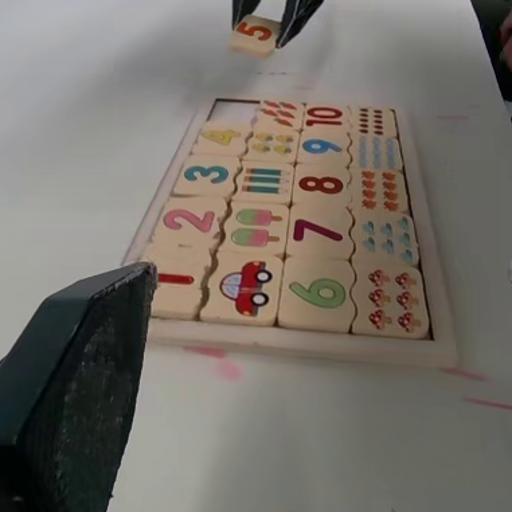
Determine the physical width of the small tile located at <317, 284>. [inches] Leave out the unit. Answer: 1.1
